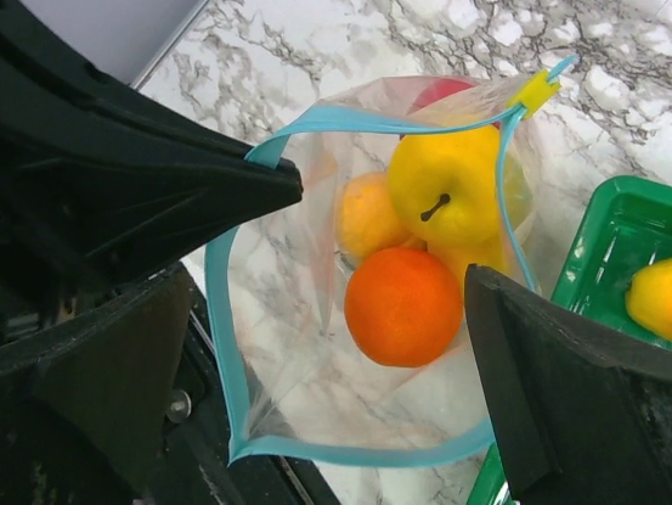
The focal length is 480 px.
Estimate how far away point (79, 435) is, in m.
0.086
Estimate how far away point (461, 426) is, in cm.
34.7
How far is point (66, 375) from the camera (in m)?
0.082
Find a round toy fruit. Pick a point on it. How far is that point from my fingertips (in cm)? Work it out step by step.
Where the fingertips would meet: at (328, 279), depth ≈ 14.9 cm
Round toy fruit: at (405, 301), depth ≈ 27.1 cm
Ahead = object depth − fingertip depth = 27.1 − 14.9 = 12.2 cm
Right of the fingertips ≈ 3.9 cm
Down from the fingertips ≈ 2.9 cm
Distance = √(ahead² + right² + down²) = √(12.2² + 3.9² + 2.9²) = 13.1 cm
